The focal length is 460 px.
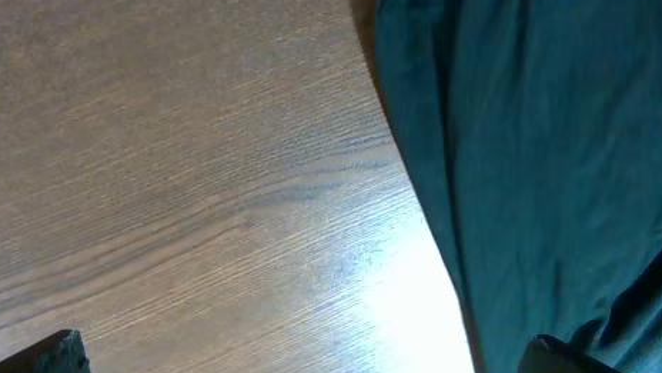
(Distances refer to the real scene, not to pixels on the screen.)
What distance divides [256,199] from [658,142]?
29.6 centimetres

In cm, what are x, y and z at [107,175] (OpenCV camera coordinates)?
(-13.2, -0.7, 26.4)

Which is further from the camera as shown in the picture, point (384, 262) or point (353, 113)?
point (384, 262)

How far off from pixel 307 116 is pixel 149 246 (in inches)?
4.98

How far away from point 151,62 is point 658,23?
13.48 inches

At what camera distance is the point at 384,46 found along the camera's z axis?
292 millimetres

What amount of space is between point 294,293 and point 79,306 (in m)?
0.13

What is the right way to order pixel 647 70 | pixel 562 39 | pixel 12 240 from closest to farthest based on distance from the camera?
pixel 12 240
pixel 562 39
pixel 647 70

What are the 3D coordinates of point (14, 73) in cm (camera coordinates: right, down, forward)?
(-17.5, -6.2, 24.3)

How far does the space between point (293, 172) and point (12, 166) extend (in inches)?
6.40

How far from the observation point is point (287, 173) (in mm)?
293

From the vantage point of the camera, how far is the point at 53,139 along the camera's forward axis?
9.98 inches

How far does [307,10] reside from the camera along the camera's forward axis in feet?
0.92

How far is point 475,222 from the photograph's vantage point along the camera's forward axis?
0.32m

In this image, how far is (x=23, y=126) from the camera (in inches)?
9.78

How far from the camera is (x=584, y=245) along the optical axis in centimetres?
34.7

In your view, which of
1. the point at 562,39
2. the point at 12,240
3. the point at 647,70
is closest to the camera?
the point at 12,240

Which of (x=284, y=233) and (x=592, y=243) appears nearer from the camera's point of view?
(x=284, y=233)

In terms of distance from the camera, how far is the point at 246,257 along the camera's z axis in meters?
0.29

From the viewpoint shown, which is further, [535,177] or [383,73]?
[535,177]

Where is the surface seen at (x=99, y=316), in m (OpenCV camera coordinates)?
(-0.143, 0.080, 0.275)

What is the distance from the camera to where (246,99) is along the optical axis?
0.28 meters

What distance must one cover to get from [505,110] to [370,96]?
0.297ft
